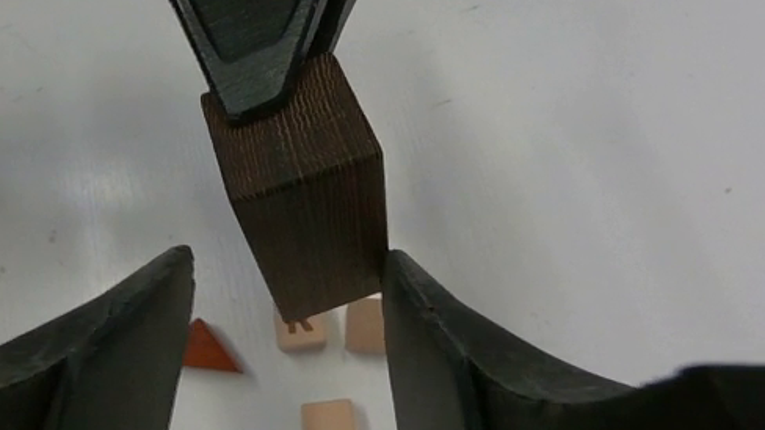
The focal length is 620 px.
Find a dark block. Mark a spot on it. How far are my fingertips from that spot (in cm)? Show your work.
Where the fingertips would meet: pixel (285, 263), depth ≈ 14.9 cm
Dark block: pixel (303, 178), depth ≈ 11.2 cm
Ahead = object depth - fingertip depth = 11.2 - 14.9 = -3.7 cm
Right of the fingertips ≈ 0.5 cm
Down from the fingertips ≈ -2.0 cm
Straight-line distance = √(ahead² + right² + down²) = √((-3.7)² + 0.5² + (-2.0)²) = 4.2 cm
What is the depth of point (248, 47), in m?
0.125
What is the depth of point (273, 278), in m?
0.133
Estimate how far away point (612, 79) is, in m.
0.460
